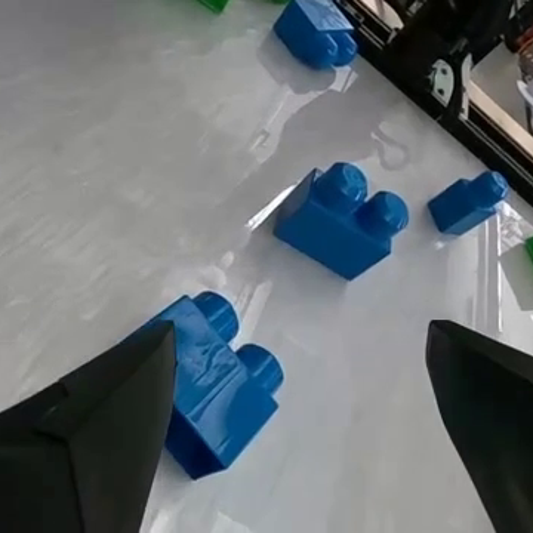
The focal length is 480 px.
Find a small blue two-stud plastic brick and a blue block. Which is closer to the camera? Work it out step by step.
Small blue two-stud plastic brick: at (228, 379), depth: about 20.1 cm
Blue block: at (339, 228), depth: about 28.5 cm
Compare the depths: 20.1 < 28.5
Closer to the camera: small blue two-stud plastic brick
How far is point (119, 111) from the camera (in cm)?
28.6
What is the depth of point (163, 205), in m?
0.269
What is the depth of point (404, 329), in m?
0.326
